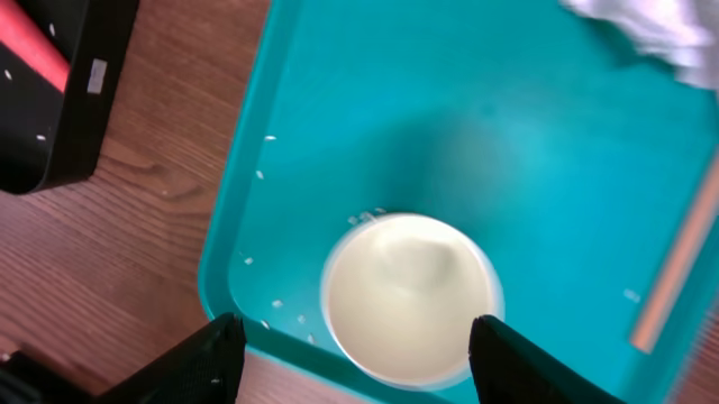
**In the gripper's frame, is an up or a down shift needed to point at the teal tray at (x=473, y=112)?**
You'd move up.

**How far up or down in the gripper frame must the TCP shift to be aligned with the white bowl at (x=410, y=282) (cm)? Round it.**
Move 8 cm down.

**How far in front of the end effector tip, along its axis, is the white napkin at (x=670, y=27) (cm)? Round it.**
Roughly 14 cm ahead of the tips.

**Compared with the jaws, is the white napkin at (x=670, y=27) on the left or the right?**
I'd say right.

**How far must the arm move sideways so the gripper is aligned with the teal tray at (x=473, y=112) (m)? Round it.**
Approximately 0.07 m right.

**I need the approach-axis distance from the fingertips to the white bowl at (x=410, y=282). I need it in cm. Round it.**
Estimated 13 cm.

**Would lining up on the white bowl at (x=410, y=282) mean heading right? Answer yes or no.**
Yes.

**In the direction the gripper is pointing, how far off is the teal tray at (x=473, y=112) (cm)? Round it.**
Estimated 16 cm.

